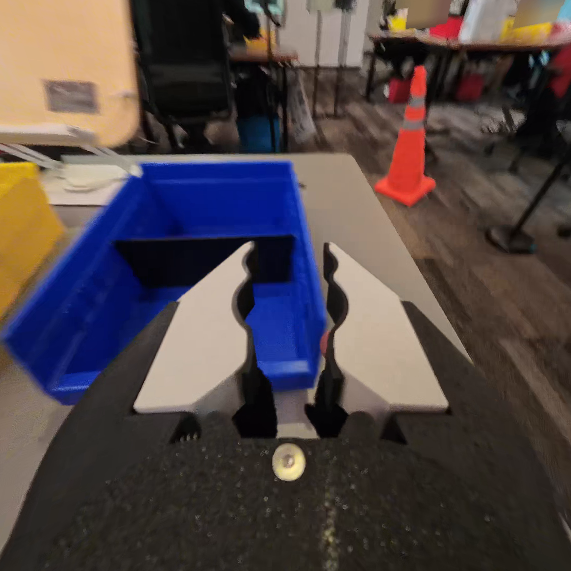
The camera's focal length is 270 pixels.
Relative to the camera, pixel (545, 274) sits at a depth of 1.31 metres.
Pixel (141, 29) appears at a camera distance of 1.36 metres.
The distance separating pixel (545, 274) and pixel (202, 174) is roughly 1.68 metres.
The estimated depth of pixel (261, 427) from the camera is 0.24 metres.
From where the picture was taken, pixel (239, 100) is about 2.09 metres away.
The photo places pixel (202, 174) at a depth of 0.39 metres.
